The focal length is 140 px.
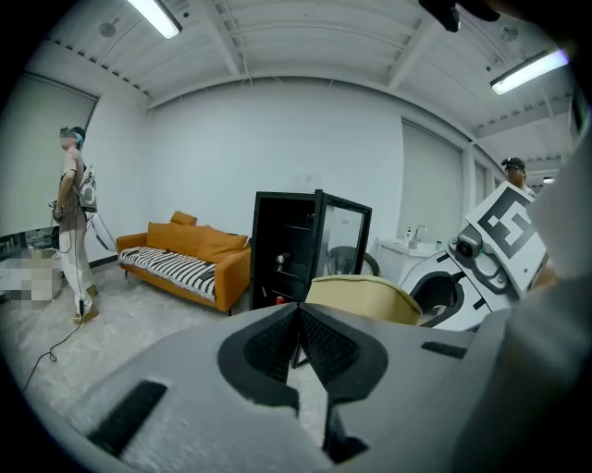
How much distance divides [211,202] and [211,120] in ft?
3.530

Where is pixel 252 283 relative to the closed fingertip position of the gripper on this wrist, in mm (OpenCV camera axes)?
(-258, 228, 665)

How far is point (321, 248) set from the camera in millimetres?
599

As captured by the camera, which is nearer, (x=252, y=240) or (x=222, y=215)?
(x=252, y=240)

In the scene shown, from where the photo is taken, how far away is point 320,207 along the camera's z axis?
1.808 ft

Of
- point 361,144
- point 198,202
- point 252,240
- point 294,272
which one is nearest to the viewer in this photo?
point 252,240

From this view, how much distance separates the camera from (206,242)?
1291 mm

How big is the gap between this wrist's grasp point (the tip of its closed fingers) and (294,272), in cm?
86.4

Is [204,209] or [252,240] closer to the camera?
[252,240]

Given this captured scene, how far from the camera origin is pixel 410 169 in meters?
1.326

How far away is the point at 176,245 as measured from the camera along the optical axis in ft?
4.310

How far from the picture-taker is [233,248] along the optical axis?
127.4 cm

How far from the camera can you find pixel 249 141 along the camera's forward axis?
4.325ft

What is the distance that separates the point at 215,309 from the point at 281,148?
1723mm

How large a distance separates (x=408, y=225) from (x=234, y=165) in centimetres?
210.9

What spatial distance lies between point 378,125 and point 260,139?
1.367 meters

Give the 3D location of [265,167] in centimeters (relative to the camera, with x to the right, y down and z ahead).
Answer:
(-31.8, -70.4, 134.7)

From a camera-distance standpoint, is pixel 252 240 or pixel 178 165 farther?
pixel 178 165

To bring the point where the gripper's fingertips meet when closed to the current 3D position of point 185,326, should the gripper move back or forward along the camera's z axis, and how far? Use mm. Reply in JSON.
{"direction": "forward", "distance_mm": 697}

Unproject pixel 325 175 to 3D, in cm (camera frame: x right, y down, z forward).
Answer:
(29.5, -60.8, 132.3)

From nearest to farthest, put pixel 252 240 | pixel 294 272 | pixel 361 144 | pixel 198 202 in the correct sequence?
pixel 252 240 → pixel 294 272 → pixel 361 144 → pixel 198 202

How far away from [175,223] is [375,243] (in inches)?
91.96

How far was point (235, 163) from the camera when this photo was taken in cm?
135.8

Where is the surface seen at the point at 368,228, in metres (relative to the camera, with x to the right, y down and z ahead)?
(0.405, -0.037, 0.725)

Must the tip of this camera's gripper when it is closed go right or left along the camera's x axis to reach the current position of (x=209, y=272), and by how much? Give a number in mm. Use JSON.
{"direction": "left", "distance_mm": 730}

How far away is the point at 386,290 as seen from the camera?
11.3cm

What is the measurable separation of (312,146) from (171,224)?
1.855 meters
